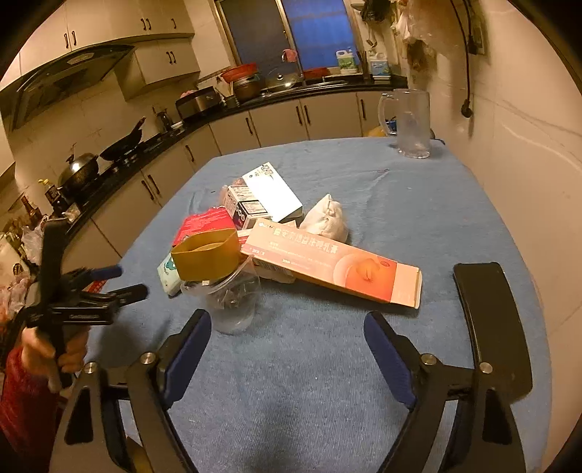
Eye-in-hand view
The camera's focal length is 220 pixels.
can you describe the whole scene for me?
a blue-grey table in a kitchen has a heap of cartons, a clear plastic cup and a crumpled white thing on it, with a clear jug further back. black gripper jaws reach in from the bottom, and a hand in a red sleeve is on the left by another black gripper-like device. behind the table there are cream cupboards and a dark counter with pots and pans.

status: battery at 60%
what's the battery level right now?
60%

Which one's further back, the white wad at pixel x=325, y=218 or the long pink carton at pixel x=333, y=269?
The white wad.

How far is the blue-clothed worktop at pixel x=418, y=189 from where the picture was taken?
32 cm.

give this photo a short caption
pile of packaging on a kitchen table

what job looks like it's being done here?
it looks like grippers are being used to pick up or sort the pile of packaging on the table.

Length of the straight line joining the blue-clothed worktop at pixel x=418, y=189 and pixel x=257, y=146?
144 cm.

